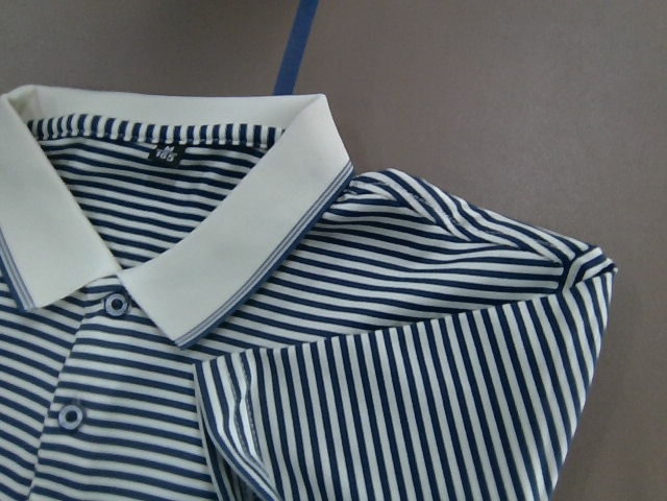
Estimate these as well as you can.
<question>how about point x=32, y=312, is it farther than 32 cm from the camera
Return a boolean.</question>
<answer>False</answer>
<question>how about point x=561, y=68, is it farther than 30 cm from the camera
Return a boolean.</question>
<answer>False</answer>
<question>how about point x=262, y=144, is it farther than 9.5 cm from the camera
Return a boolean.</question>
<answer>True</answer>
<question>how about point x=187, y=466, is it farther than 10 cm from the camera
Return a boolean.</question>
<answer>True</answer>
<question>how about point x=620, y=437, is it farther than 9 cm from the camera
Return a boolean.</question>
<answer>True</answer>
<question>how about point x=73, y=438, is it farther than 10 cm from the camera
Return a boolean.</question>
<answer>True</answer>
